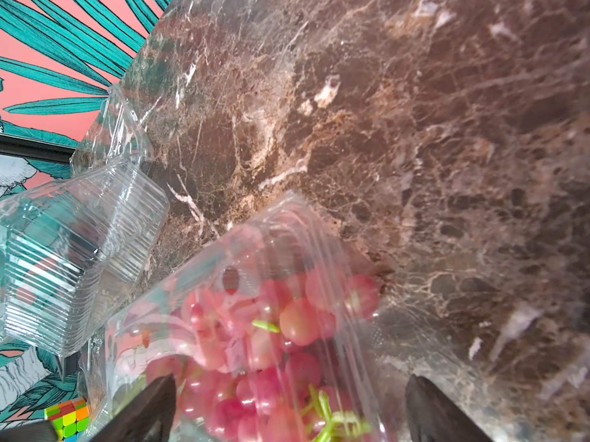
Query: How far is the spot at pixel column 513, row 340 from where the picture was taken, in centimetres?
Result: About 9.7 centimetres from the camera.
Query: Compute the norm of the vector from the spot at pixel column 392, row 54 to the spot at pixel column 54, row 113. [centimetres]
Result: approx 61.2 centimetres
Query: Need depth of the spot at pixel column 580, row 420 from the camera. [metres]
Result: The depth is 0.085 metres.
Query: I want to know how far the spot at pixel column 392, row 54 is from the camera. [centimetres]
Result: Its depth is about 13.0 centimetres.
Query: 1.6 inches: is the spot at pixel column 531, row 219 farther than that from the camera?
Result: yep
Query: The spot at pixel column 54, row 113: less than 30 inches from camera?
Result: yep
